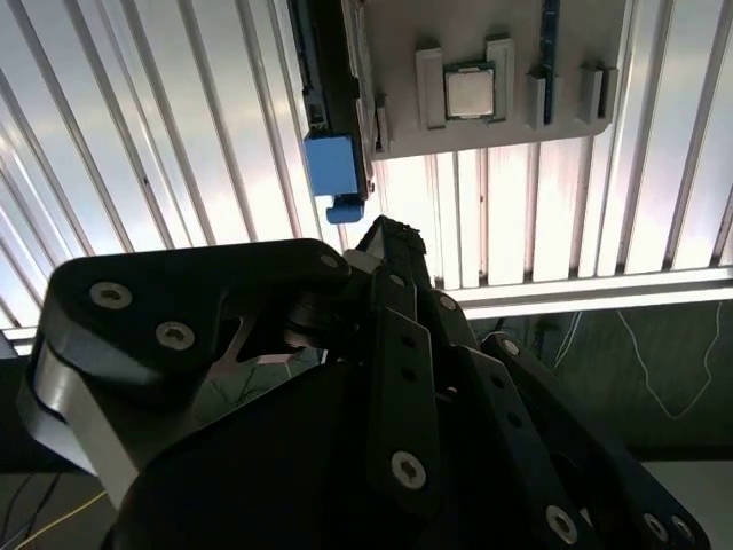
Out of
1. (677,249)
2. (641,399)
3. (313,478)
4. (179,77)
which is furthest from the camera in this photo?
(641,399)

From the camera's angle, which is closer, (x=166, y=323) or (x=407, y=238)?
(x=166, y=323)

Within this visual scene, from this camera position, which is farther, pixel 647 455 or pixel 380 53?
pixel 647 455

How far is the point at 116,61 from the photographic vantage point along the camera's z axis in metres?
0.333

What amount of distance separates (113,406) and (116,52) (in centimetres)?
35.0

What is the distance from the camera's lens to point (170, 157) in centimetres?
37.1

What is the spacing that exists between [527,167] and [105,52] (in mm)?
330

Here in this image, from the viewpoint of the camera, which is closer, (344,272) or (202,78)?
(344,272)

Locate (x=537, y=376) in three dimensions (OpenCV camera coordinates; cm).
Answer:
(4.2, 2.5, 10.9)

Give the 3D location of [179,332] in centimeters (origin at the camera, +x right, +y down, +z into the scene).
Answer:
(-3.0, 1.0, 7.4)

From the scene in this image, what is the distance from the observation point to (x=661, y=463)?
1809 mm

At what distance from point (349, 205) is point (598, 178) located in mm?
250

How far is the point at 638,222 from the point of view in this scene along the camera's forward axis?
37.9cm

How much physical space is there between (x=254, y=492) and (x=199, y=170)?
14.07 inches

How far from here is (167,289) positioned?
81 mm

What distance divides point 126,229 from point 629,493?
1.401 feet

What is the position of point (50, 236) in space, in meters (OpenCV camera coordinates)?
(-0.290, -0.034, 0.416)

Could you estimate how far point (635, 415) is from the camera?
1.677 metres

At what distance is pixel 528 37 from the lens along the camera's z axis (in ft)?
0.995

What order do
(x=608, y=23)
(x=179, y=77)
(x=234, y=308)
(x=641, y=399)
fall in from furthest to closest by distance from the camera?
1. (x=641, y=399)
2. (x=179, y=77)
3. (x=608, y=23)
4. (x=234, y=308)

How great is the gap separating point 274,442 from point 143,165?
14.59 inches

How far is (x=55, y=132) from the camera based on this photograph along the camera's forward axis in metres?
0.364

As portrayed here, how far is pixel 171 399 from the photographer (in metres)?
0.071
